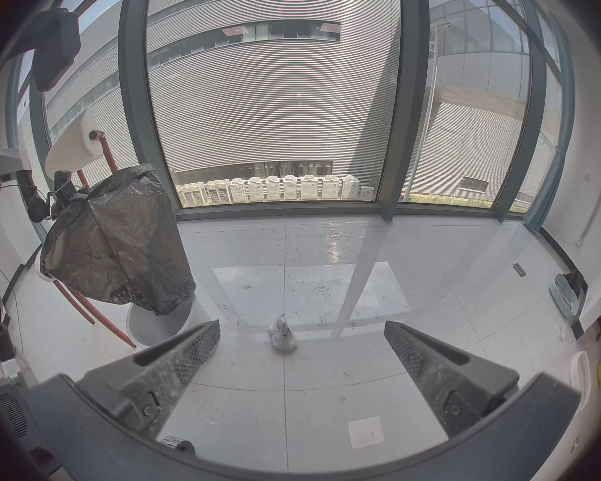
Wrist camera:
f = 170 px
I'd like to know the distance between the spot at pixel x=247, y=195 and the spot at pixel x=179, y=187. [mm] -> Best guess: 508 mm.
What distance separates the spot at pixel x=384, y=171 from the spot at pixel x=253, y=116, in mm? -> Estimated: 876 mm.
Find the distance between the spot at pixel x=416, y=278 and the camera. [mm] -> 730 mm.
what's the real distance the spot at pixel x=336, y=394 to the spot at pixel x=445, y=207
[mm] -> 1489 mm or so.
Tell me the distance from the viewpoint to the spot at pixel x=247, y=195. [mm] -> The spot at pixel x=247, y=195 sits about 1138 mm away.
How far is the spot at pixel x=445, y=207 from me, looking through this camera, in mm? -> Its depth is about 1144 mm.
